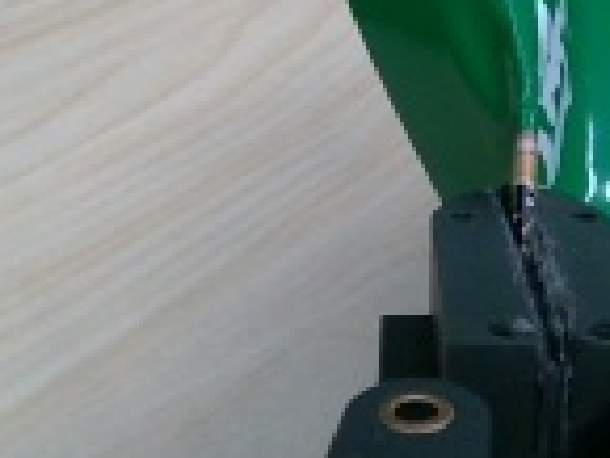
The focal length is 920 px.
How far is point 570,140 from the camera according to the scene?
0.393ft

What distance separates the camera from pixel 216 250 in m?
0.261

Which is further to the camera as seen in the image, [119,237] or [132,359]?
[119,237]

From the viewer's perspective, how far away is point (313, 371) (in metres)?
0.236

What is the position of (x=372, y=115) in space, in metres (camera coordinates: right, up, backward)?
(0.024, 0.039, -0.310)

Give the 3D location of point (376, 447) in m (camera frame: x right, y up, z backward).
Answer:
(0.005, -0.016, -0.066)

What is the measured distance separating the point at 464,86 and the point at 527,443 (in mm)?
57

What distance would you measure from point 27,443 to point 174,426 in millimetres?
32

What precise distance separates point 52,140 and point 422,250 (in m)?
0.115

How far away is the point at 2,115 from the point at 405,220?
0.411 feet

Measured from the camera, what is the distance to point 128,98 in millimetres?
302

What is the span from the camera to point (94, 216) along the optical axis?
10.43 inches

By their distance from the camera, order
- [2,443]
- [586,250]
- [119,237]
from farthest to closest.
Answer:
[119,237] → [2,443] → [586,250]

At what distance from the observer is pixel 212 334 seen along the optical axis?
24.1 cm

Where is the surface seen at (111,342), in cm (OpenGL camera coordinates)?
(-4.7, -2.8, -23.6)

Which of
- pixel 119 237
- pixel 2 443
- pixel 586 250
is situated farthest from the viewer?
pixel 119 237

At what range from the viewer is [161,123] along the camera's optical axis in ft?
0.968

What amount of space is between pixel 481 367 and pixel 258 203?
20.1 centimetres

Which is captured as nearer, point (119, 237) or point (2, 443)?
point (2, 443)

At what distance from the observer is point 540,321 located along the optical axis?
8.2cm

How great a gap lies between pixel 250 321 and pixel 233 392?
2.2 centimetres

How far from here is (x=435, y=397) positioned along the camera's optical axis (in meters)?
0.071
